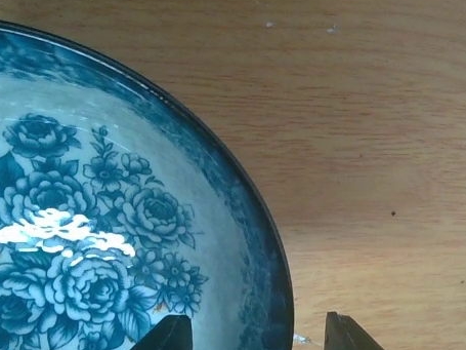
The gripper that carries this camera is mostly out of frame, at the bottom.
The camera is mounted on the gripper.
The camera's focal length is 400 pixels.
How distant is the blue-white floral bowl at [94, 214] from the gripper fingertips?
6.1cm from the fingertips.

